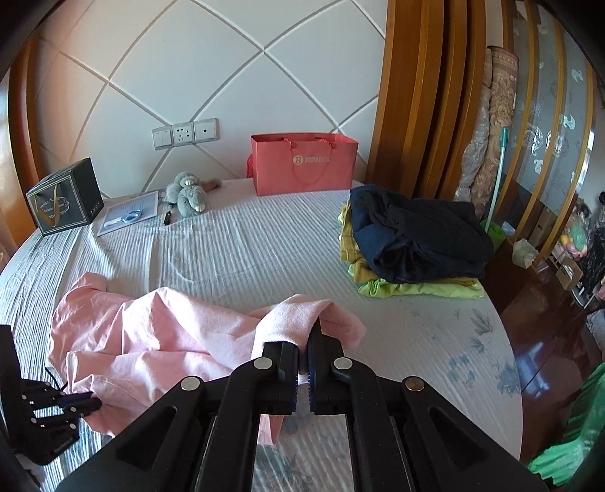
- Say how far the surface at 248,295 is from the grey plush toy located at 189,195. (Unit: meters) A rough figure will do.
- 0.31 m
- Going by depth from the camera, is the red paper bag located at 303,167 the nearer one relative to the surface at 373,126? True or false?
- True
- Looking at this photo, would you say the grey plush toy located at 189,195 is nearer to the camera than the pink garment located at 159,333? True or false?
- False
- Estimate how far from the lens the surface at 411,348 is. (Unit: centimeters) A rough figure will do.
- 29 cm
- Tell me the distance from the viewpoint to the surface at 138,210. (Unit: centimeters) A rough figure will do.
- 51 cm
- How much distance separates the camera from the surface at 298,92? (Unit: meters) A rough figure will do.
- 0.69 m
